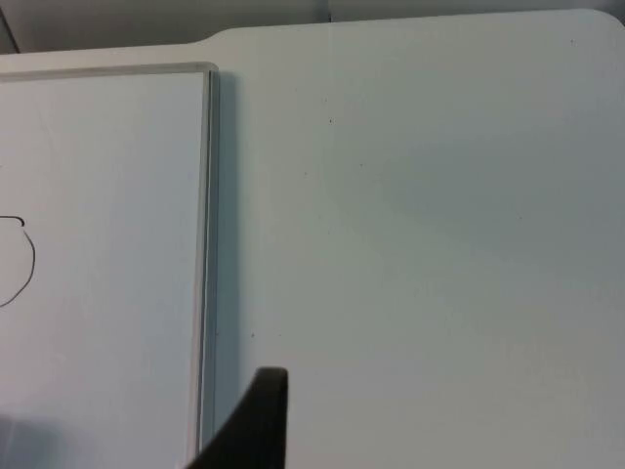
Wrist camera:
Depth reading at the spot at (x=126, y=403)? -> 40.4 centimetres
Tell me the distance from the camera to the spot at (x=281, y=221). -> 51.3 centimetres
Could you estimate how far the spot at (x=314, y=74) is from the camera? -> 65.4 centimetres
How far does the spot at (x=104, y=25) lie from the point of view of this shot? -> 75.0 centimetres
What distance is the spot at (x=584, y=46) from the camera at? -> 68.1 centimetres
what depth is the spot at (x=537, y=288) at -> 46.4 centimetres
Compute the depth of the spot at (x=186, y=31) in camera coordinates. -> 76.3 centimetres
